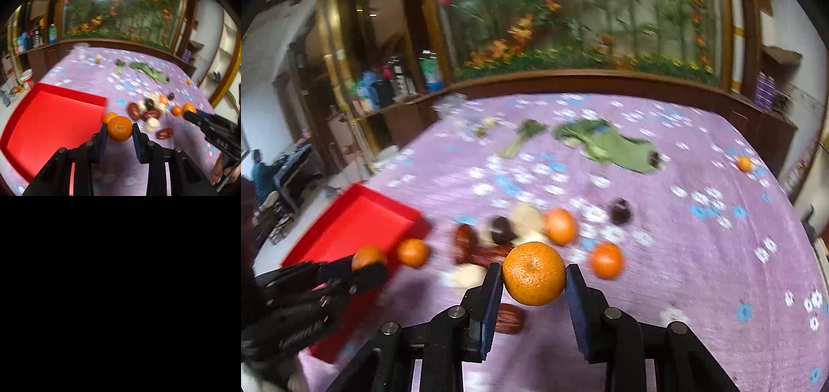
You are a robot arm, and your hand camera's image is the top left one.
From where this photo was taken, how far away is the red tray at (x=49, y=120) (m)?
That's 0.167 metres.
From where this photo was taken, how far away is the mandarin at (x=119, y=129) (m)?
That's 0.107 metres.
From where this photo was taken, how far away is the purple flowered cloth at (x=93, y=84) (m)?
That's 0.291 metres.
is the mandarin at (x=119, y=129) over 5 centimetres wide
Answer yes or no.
No
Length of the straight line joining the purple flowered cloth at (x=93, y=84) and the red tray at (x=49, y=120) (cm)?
17.7 centimetres
